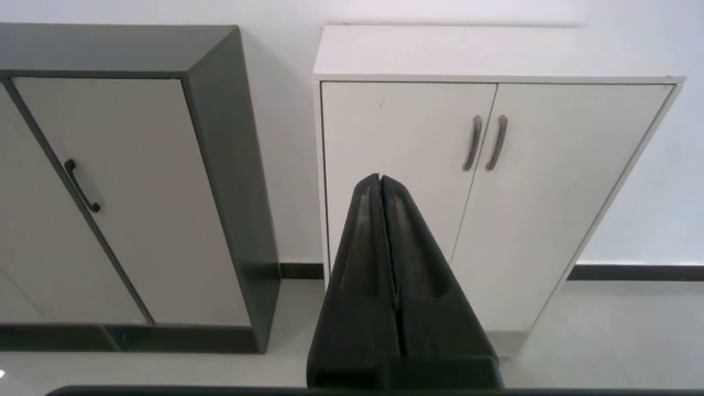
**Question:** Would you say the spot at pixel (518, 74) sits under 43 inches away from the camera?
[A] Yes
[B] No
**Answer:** [A]

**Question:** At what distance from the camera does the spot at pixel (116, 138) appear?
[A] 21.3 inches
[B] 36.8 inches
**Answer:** [A]

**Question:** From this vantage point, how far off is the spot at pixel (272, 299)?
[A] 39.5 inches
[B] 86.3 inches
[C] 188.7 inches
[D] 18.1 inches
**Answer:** [A]

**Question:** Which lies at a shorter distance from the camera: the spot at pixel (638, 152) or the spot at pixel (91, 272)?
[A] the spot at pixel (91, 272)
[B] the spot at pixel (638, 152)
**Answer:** [B]

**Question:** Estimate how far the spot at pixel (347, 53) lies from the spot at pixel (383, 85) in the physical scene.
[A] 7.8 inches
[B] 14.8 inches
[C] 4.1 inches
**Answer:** [C]

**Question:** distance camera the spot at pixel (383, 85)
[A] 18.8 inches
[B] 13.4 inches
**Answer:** [A]

